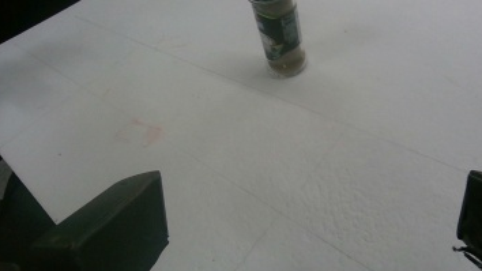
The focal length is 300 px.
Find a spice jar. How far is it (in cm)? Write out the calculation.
Pixel: (279, 37)
Edge pixels: (260, 40), (299, 33)
Apparent size = sqrt((299 - 260)^2 + (40 - 33)^2) = 40 px
Real size ≈ 3.5 cm
Distance from the camera = focal length * real size / apparent size = 300 * 3.5 / 40 = 26.2 cm
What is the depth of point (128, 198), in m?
0.07
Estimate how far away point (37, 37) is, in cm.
44.6
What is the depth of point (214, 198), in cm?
22.5
